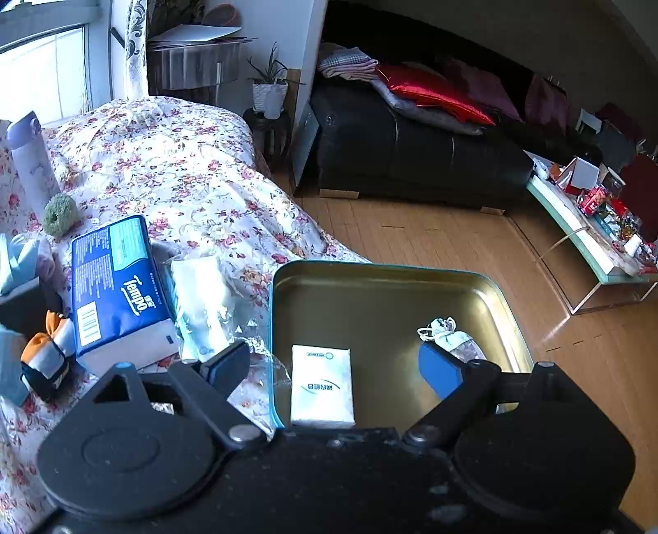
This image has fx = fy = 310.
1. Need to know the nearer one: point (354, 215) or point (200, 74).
point (200, 74)
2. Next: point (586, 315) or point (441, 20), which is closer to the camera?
point (586, 315)
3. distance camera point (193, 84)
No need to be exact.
76 cm
